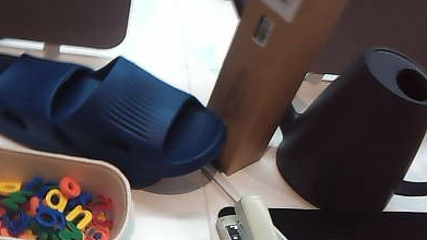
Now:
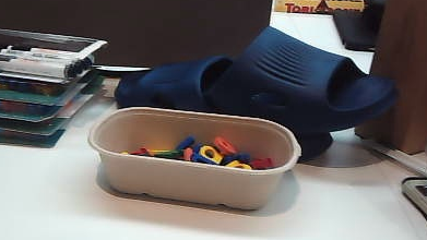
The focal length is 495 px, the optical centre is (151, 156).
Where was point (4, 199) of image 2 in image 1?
out of view
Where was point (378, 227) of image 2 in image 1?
out of view
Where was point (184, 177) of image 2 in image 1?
out of view
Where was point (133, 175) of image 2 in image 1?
out of view
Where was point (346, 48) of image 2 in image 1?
out of view
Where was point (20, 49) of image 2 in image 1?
out of view
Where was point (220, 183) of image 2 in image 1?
out of view
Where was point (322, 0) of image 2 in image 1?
out of view
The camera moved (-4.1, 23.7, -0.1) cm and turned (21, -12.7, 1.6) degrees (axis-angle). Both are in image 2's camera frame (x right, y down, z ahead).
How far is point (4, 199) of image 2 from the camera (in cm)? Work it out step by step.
Same point in image 1: out of view, so can't triangulate
Depth by eye ~ 45.2 cm
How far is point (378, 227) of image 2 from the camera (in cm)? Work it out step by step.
Same point in image 1: out of view, so can't triangulate
Depth by eye ~ 42.3 cm
